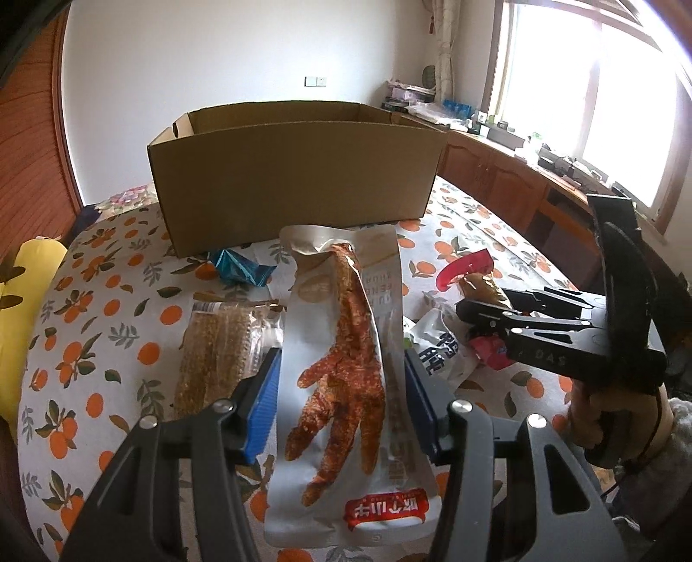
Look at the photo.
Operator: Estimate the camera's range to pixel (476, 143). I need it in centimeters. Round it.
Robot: 122 cm
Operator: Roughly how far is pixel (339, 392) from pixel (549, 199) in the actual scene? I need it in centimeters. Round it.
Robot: 140 cm
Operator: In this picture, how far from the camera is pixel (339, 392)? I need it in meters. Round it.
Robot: 0.10 m
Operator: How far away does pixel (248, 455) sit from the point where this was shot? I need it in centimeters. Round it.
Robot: 6 cm
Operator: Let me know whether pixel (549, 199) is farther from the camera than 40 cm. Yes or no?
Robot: yes
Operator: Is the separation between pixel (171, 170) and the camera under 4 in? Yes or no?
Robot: no
